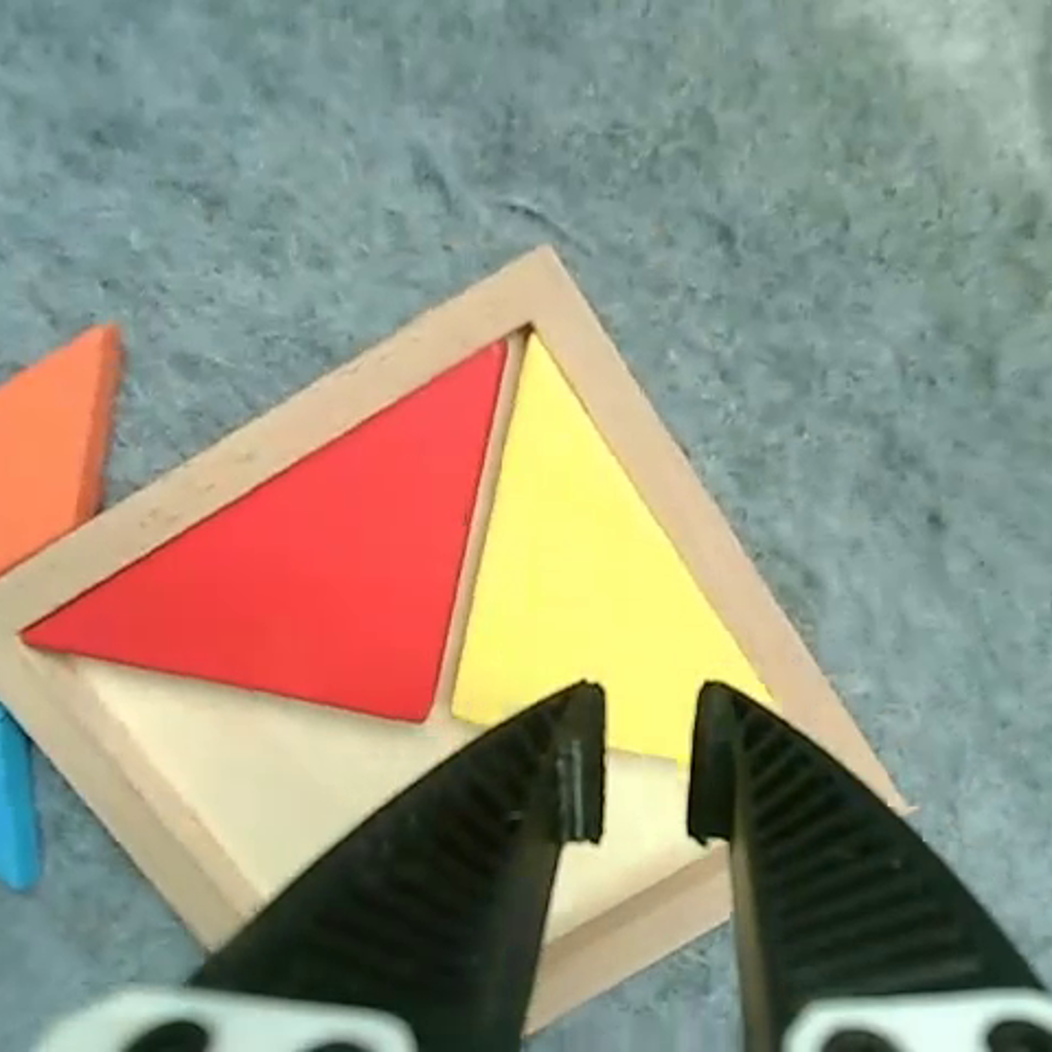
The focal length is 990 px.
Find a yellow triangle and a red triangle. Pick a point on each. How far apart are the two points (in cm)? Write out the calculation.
Yellow triangle: pixel (586, 592), depth: about 16.8 cm
Red triangle: pixel (314, 590), depth: about 16.7 cm
Gap across the image: about 4.6 cm
Depth gap = 16.8 - 16.7 = 0.1 cm
Distance = sqrt(gap across the image^2 + depth gap^2) = sqrt(4.6^2 + 0.1^2) = 4.6 cm
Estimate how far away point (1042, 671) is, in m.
0.18
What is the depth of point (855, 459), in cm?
17.6
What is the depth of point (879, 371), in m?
0.17
